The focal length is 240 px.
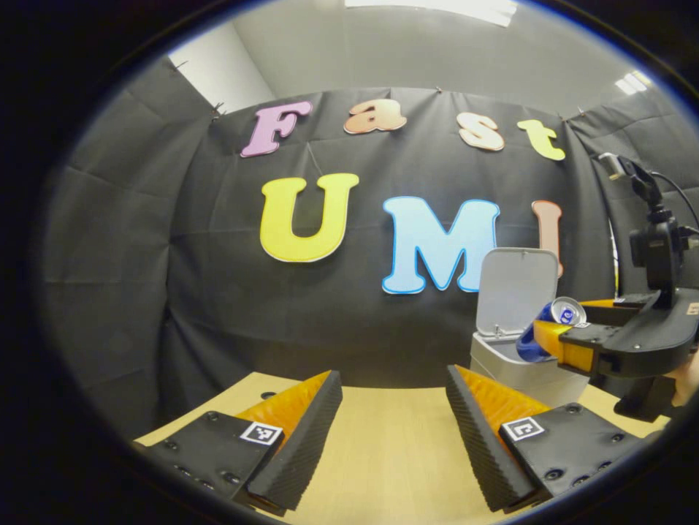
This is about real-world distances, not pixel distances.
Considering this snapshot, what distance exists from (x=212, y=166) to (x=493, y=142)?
52.80 inches

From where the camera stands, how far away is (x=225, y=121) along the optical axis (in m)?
0.999

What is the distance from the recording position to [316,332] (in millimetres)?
763

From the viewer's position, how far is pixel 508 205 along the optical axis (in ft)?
2.371

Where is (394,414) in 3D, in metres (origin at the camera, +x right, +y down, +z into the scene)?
(0.110, 0.497, 0.533)

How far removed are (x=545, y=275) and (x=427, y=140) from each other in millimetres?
744

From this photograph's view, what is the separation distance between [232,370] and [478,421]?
3.422ft

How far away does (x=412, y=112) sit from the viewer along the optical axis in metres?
0.836

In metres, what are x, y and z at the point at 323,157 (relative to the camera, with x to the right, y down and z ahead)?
(-0.119, -0.481, 0.863)

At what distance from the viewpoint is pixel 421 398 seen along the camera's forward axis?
0.611 meters

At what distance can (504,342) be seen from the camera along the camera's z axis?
43.8 cm

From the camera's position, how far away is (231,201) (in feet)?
2.890

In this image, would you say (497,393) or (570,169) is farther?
(570,169)

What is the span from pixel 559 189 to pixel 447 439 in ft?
3.843

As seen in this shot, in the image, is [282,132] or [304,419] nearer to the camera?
[304,419]

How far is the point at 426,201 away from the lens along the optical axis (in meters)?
0.776

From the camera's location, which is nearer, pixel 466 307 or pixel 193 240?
pixel 466 307

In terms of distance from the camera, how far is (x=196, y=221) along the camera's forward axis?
89.6 centimetres

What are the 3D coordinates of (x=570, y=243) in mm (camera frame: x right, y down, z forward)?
(922, -104, 653)

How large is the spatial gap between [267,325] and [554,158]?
1.529 metres

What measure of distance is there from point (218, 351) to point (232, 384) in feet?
0.596
